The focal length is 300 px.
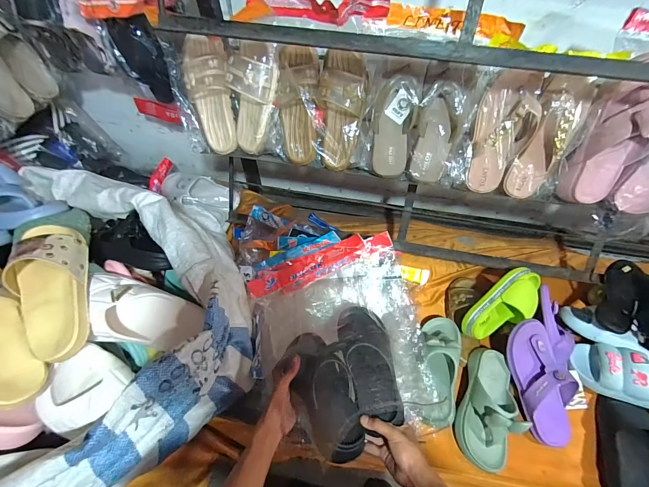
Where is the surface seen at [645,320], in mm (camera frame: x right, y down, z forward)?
(728, 175, 688)

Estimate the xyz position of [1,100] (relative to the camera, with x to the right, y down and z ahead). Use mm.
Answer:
(-774, -343, 731)

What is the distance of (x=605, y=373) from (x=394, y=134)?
2.404 ft

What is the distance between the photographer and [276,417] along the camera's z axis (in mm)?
510

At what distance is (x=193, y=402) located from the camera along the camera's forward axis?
1.807 ft

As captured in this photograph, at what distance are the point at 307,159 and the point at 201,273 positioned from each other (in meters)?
0.322

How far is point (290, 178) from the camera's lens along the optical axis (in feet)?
3.838

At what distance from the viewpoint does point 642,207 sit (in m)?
0.556

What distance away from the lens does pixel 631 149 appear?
21.72 inches

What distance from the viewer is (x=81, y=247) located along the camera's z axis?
0.502m

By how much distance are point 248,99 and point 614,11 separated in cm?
73.7

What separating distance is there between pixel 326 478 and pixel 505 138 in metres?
1.239

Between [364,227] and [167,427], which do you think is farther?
[364,227]

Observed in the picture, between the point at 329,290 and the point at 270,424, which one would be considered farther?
the point at 329,290

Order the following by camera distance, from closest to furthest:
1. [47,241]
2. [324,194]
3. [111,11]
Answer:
[47,241] < [111,11] < [324,194]

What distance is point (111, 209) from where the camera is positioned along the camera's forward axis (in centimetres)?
63.9

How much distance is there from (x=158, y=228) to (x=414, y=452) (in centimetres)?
60.3

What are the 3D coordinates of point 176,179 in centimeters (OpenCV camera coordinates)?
(-49.7, -21.6, 102.5)

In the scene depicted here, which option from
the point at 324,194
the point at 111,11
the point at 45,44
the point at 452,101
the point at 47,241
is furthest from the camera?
the point at 324,194

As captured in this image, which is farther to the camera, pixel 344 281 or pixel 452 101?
pixel 344 281

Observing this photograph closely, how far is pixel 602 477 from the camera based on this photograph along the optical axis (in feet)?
2.087

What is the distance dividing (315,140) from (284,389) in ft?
1.613

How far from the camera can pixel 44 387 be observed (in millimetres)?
437
